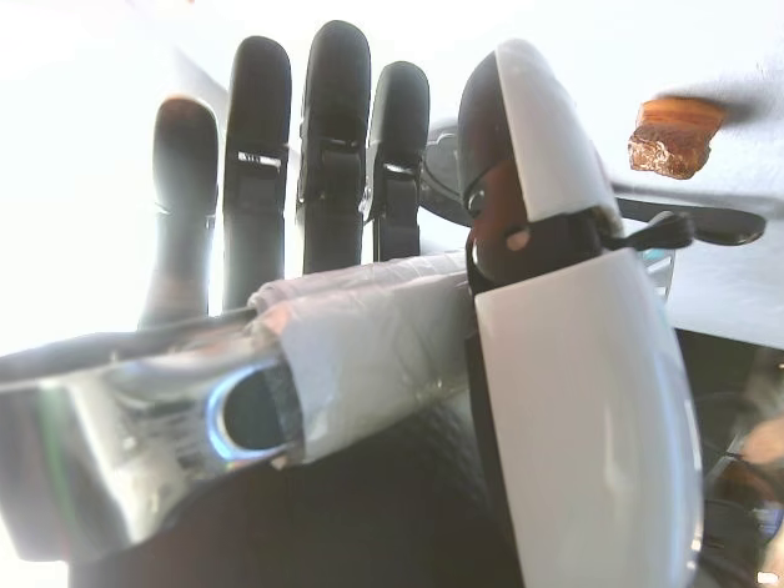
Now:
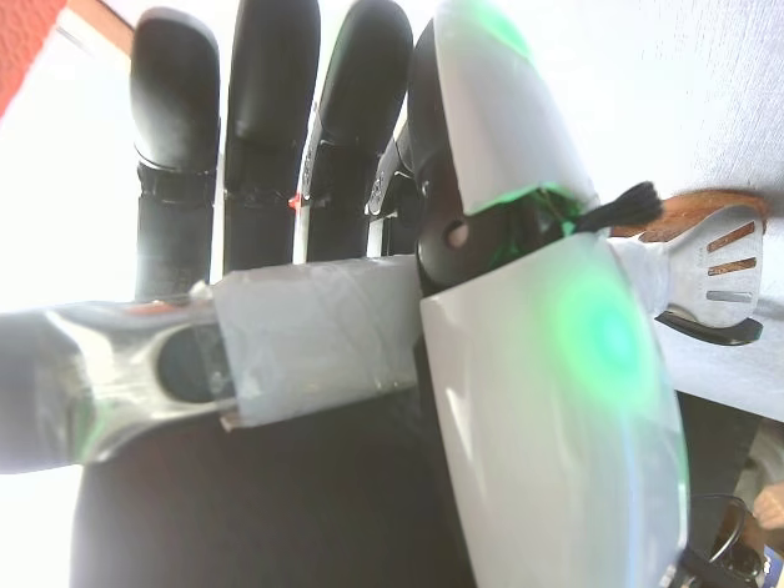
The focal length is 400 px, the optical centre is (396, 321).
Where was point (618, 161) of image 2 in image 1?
[642, 58]
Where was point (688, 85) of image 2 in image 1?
out of view
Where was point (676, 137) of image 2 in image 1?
[695, 25]
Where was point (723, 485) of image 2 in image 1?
[722, 426]
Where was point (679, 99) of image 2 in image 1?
out of view
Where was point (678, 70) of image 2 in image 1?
out of view
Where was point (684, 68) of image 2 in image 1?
out of view
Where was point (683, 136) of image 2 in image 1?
[702, 23]
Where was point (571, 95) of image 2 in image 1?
out of view
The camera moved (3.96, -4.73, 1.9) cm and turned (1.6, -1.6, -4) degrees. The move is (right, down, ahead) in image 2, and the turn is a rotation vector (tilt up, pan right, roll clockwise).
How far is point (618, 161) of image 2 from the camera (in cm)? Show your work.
Same point in image 1: (642, 58)
Lens distortion: too large to triangulate
Estimated depth ~ 17.0 cm
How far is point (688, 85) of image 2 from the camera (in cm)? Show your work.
Same point in image 1: out of view, so can't triangulate
Estimated depth ~ 12.1 cm
